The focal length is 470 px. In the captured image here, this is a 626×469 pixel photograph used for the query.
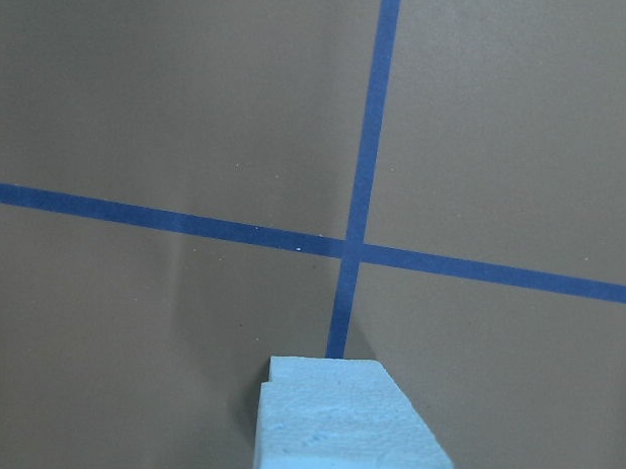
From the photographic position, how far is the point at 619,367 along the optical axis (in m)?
0.267

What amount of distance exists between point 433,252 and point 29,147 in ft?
0.686

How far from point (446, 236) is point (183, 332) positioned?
146 mm

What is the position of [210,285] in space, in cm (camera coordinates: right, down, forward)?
(-5.3, 2.6, 24.1)

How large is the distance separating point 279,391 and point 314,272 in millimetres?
70

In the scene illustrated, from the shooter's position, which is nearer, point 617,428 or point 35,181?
point 35,181

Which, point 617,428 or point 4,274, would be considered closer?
point 4,274

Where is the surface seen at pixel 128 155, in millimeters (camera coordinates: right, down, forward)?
(-91, -39, 233)

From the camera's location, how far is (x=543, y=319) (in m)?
0.260

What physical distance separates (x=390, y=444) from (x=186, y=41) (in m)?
0.201

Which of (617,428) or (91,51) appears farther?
(617,428)

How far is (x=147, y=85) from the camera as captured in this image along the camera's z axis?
23.1 centimetres

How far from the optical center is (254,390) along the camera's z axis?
0.812 ft

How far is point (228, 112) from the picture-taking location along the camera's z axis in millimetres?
236

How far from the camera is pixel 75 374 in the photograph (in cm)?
23.7

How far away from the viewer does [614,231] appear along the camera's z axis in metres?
0.261

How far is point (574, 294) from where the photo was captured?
0.261 meters

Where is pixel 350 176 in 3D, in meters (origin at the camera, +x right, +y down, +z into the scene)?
(0.020, -0.030, 0.244)

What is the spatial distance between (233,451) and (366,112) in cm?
19.1

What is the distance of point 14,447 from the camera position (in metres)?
0.236

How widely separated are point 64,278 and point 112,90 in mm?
95
